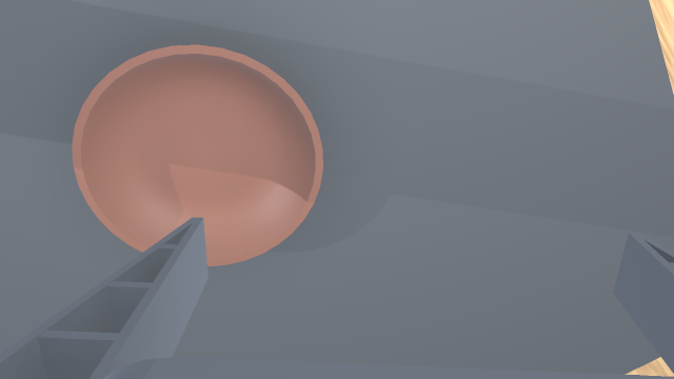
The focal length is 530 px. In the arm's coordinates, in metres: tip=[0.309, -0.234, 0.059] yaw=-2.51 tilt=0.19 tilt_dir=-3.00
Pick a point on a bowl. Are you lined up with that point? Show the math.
Bowl: at (198, 151)
Spot straight below the gripper: (346, 110)
Error right in the picture ≈ -0.061 m
Error up in the picture ≈ -0.014 m
Picture right, in the arm's axes = (cos(yaw), sin(yaw)) = (cos(-2.51), sin(-2.51)) = (-0.807, -0.590)
Picture up, in the arm's axes = (-sin(yaw), cos(yaw)) = (0.590, -0.807)
Move = error right * picture right + error up * picture up = -0.061 * (-0.807, -0.590) + (-0.014) * (0.590, -0.807) = (0.041, 0.047) m
Target = tip + move = (0.309, -0.234) + (0.041, 0.047) = (0.350, -0.187) m
Distance to move = sqrt(0.041^2 + 0.047^2) = 0.062 m
Lined up (within 0.02 m)? 0.062 >= 0.02, so no
